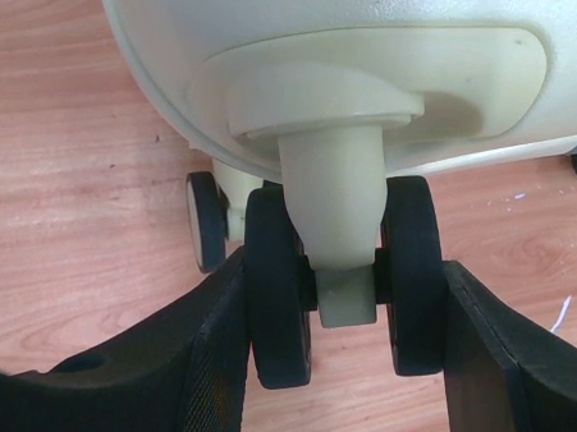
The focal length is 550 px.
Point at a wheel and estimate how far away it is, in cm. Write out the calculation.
Location: (275, 266)
Endpoints: (277, 188), (277, 387)
Span in the image = 387 − 188 = 199 px
Real span ≈ 4.8 cm
Distance = focal length × real span / span in the image = 550 × 4.8 / 199 = 13.3 cm
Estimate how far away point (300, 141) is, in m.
0.115
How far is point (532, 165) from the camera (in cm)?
42.0
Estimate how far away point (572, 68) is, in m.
0.124
